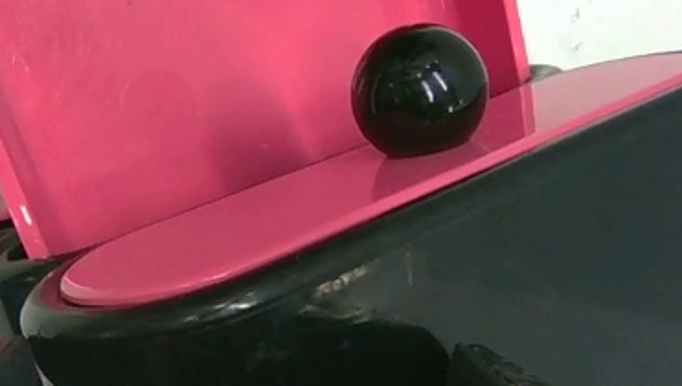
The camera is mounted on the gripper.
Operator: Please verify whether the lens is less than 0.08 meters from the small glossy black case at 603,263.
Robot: No
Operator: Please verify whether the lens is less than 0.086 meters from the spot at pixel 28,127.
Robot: No
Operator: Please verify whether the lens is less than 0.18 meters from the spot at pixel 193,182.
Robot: No
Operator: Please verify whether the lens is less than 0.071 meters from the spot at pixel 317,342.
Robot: No
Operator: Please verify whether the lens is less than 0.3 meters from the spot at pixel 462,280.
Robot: Yes
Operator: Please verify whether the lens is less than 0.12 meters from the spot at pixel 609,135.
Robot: No
